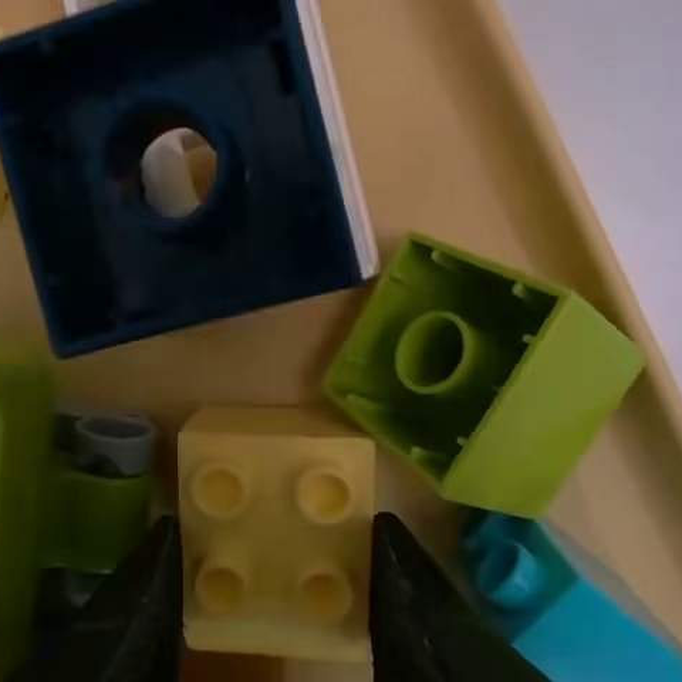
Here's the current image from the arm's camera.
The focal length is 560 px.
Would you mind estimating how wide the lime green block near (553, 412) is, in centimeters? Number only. 4.2
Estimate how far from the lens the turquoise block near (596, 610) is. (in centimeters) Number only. 7.5
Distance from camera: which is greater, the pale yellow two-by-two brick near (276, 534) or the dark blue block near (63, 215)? pale yellow two-by-two brick
